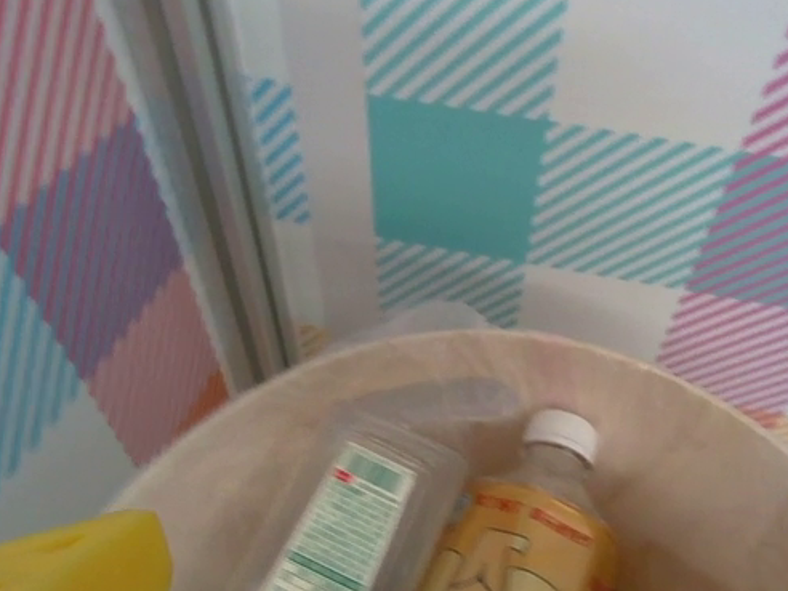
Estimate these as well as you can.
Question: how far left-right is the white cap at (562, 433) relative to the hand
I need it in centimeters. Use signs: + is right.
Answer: +3.5

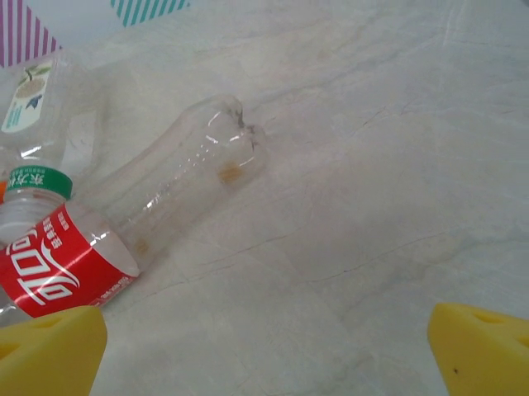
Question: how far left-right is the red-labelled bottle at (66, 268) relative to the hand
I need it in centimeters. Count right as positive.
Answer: -10.2

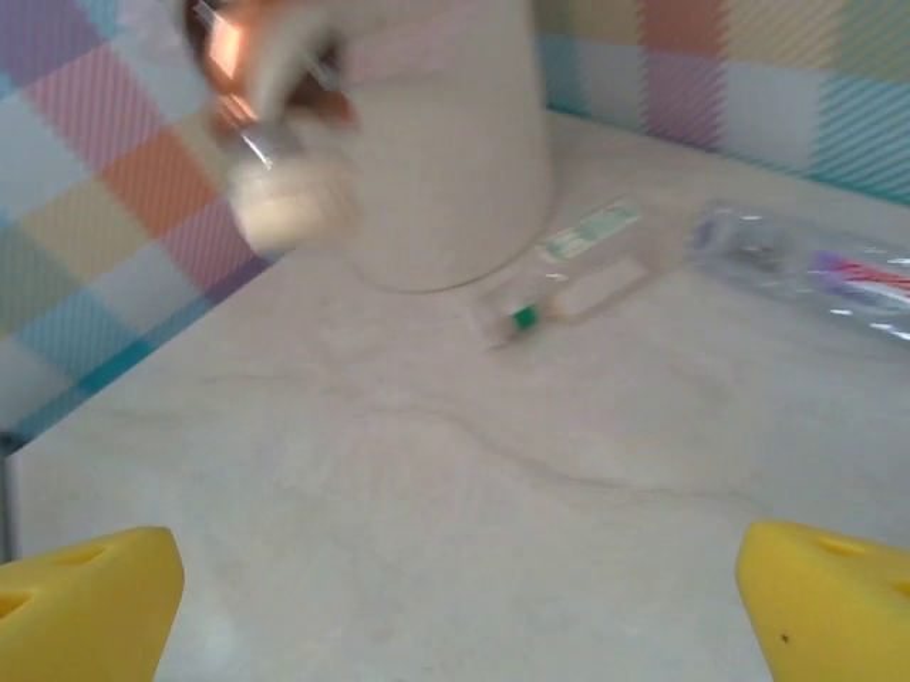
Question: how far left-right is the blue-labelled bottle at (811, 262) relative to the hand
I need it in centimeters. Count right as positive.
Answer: +22.6

